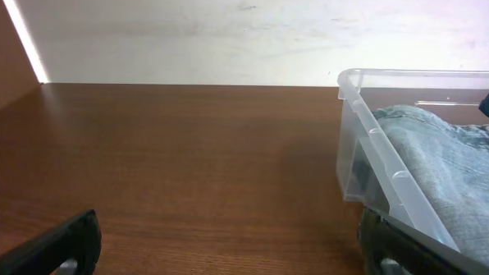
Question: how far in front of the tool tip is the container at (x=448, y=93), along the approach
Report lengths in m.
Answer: 0.236 metres more.

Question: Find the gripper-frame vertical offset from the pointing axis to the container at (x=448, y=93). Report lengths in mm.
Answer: Shift 30 millimetres down.

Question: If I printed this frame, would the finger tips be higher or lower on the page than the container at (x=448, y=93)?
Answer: In the frame, the finger tips appear lower than the container at (x=448, y=93).

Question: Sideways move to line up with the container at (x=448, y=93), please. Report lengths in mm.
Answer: Close to 262 millimetres to the right.

